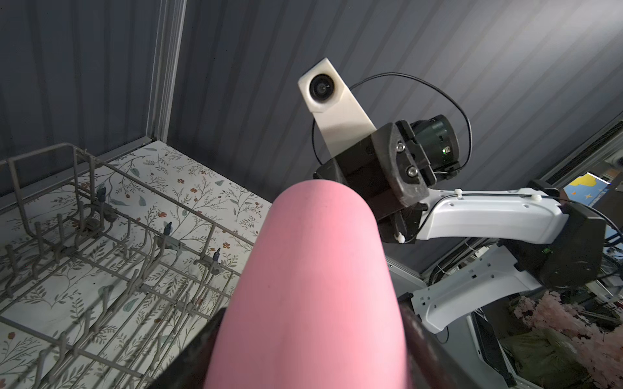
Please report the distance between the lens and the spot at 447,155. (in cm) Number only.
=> 25.0
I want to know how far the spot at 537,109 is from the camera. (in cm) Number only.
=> 51.2
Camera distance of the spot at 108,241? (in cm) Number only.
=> 39.4
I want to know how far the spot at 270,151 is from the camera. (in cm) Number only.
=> 65.6
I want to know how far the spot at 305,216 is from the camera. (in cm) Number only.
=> 9.7
